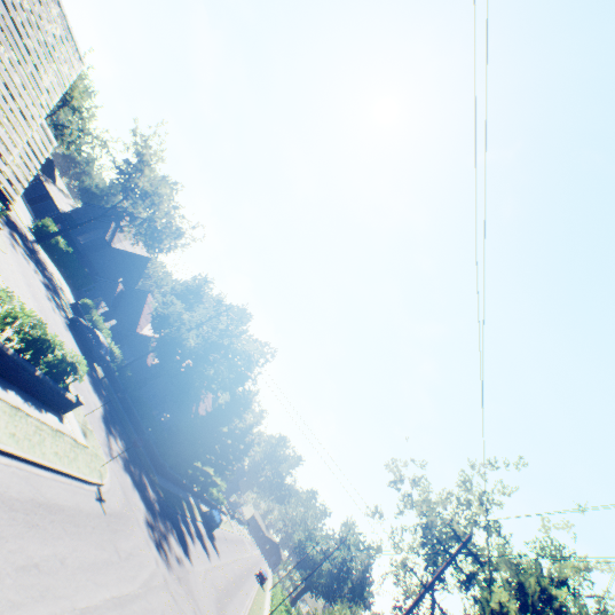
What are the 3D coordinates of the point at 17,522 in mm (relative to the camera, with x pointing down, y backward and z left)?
(5233, -9350, 7045)

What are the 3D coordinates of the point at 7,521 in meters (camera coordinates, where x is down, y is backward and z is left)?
(5.01, -9.00, 7.02)

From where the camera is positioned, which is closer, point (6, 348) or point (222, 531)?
point (6, 348)

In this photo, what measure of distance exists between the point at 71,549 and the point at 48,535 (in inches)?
43.9

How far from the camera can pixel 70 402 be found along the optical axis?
16.6 m

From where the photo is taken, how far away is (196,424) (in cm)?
3413

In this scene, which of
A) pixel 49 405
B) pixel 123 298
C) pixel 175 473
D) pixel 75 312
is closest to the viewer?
pixel 49 405

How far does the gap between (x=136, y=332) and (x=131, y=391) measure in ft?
44.5

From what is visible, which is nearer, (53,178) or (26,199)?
(26,199)

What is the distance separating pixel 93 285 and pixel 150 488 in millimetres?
33840

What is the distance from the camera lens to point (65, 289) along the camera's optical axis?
42374 mm

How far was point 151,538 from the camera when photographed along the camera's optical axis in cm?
1891

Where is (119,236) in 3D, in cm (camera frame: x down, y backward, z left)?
(-1088, -5631, 2834)

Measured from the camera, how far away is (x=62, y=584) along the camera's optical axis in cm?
963

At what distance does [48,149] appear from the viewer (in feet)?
44.7

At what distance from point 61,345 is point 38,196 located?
58.1 meters

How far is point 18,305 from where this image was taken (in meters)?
12.3

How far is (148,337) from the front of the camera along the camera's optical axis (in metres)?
45.5

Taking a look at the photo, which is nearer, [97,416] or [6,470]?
[6,470]

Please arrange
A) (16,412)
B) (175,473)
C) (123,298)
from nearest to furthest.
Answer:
(16,412)
(175,473)
(123,298)

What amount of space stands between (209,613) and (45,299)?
23559 mm

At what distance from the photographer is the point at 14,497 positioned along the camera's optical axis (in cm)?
983

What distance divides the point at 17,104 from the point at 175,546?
76.7 feet
